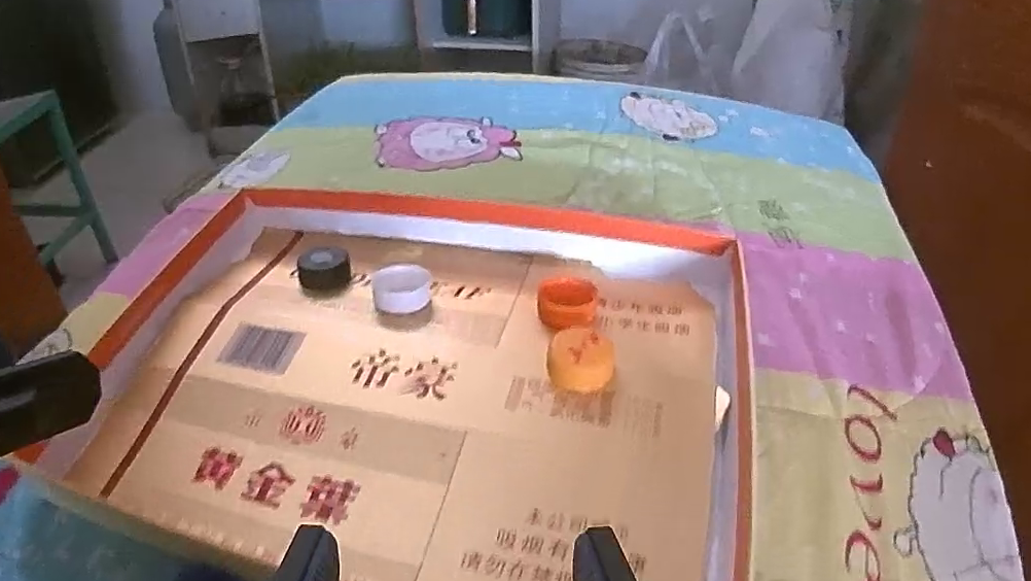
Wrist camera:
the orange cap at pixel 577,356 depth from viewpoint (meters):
0.271
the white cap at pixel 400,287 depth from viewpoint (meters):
0.320
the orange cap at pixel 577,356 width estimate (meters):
0.029
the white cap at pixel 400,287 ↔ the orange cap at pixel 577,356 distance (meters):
0.101
